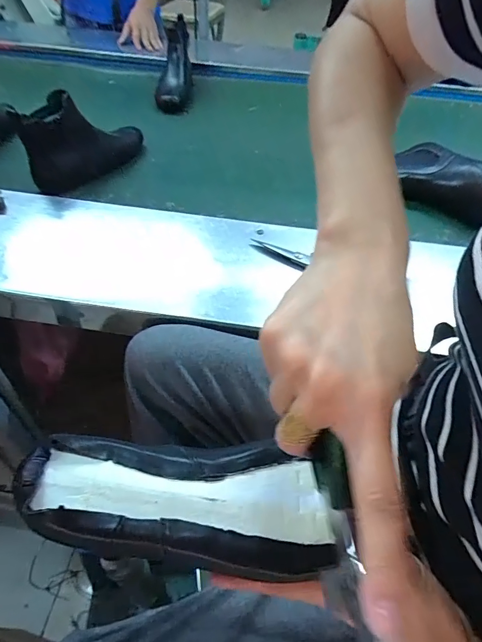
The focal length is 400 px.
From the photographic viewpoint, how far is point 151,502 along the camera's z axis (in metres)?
0.255

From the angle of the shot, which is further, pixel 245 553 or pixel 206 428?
pixel 206 428

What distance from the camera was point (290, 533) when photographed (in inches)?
9.81

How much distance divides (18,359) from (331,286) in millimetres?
896

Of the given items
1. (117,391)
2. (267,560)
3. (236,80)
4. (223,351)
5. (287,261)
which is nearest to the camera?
(267,560)

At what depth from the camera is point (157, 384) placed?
0.478 metres

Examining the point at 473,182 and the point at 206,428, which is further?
the point at 473,182

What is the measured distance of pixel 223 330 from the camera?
52.4cm

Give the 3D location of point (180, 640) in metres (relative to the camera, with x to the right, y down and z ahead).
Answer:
(-0.050, 0.261, 0.323)

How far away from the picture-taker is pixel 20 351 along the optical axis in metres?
0.889

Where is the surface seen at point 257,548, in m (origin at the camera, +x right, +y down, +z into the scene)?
(0.010, 0.139, 0.242)

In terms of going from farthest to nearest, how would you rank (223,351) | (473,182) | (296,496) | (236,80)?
(236,80) > (473,182) > (223,351) > (296,496)

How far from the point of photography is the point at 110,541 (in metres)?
0.246

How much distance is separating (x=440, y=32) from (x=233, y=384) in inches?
14.26

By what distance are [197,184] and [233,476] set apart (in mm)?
711

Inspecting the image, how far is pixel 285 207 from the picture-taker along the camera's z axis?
0.786 meters

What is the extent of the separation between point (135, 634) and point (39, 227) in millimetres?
576

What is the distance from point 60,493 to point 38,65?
55.84 inches

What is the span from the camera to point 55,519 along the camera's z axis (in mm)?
242

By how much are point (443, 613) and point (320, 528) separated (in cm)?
7.9

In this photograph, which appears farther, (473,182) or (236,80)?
(236,80)

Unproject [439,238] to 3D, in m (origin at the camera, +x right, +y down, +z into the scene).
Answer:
(0.359, -0.150, 0.715)

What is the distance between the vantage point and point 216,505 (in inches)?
10.00
